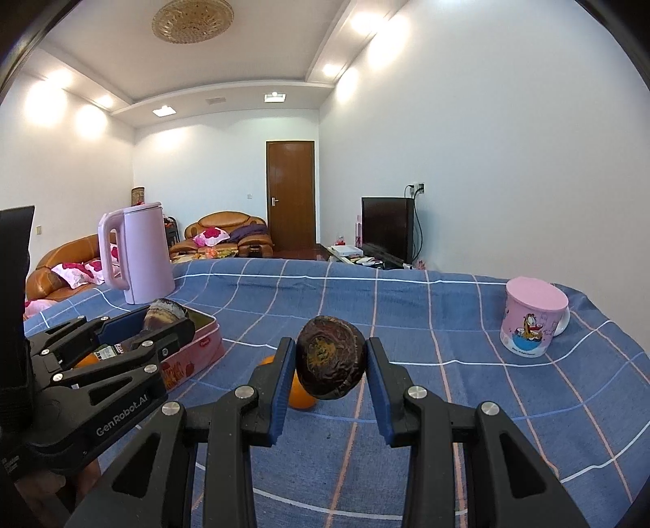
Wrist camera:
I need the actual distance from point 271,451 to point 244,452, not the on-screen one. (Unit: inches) Close to 5.7 inches.
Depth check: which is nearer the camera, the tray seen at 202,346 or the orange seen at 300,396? The orange, I think.
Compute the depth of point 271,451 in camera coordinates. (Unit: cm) Maybe 16.2 centimetres.
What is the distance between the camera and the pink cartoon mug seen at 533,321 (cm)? It's about 23.3 centimetres away.
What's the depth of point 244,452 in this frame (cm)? 5.2 centimetres or so.
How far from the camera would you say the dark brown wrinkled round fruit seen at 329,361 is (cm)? 10.7 centimetres.
